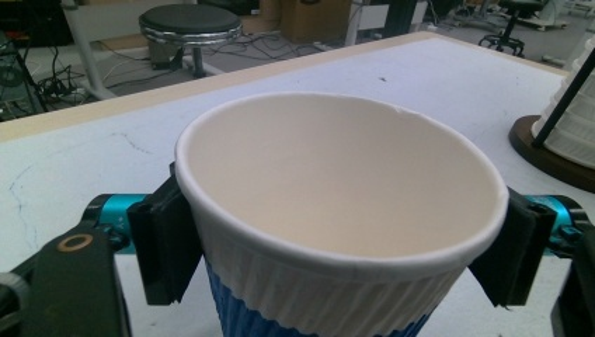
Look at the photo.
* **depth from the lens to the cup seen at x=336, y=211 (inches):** 4
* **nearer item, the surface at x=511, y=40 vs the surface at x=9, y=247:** surface at x=9, y=247
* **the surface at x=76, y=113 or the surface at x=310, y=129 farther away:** surface at x=76, y=113
